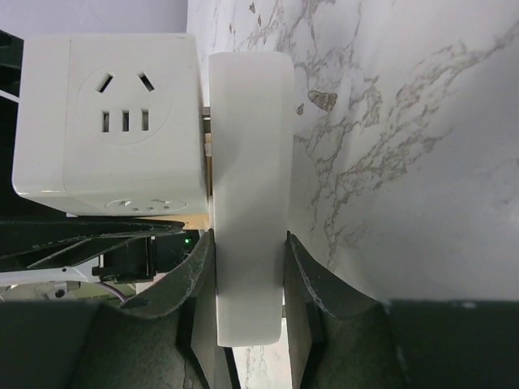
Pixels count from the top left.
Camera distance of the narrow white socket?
I'd estimate 11.1 centimeters.
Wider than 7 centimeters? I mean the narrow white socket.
No
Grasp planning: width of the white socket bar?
Maybe 2.8 centimeters.
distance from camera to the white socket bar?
Estimated at 10.9 centimeters.
